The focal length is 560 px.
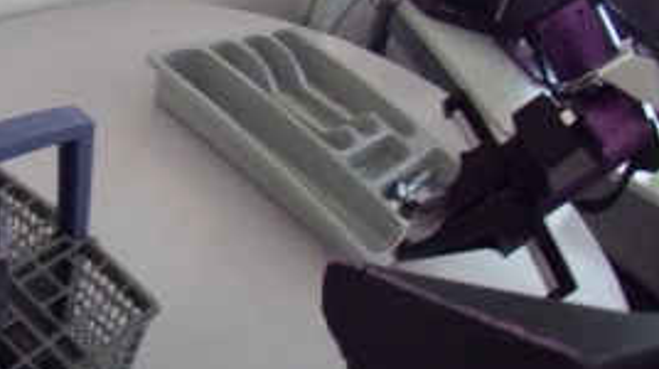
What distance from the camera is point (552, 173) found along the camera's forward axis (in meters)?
0.320

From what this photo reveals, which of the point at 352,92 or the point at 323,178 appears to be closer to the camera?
the point at 323,178

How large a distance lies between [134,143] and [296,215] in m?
0.189

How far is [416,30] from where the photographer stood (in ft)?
4.347

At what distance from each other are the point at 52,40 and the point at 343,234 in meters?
0.467

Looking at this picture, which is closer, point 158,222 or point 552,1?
point 158,222

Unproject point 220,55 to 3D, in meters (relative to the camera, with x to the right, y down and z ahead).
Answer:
(-0.142, -0.171, 0.716)

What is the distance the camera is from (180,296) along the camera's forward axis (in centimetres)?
44.7

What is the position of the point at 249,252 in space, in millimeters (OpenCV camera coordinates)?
(-74, 64, 519)

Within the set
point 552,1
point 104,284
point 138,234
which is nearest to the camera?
point 104,284

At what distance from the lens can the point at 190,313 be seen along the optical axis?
0.438 metres

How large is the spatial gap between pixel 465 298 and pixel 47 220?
284 mm

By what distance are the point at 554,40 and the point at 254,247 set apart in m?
0.326

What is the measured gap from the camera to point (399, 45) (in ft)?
4.951

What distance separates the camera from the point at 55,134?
8.91 inches

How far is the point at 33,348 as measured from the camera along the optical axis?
9.53 inches

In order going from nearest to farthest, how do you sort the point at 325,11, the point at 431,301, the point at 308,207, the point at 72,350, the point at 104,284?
the point at 431,301, the point at 72,350, the point at 104,284, the point at 308,207, the point at 325,11

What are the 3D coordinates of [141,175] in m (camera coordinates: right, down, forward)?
(-0.188, -0.008, 0.537)

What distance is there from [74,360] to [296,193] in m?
0.329

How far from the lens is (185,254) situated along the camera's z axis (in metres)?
0.484

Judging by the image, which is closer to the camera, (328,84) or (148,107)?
(148,107)

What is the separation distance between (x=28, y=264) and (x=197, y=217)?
260mm

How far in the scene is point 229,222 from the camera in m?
0.538
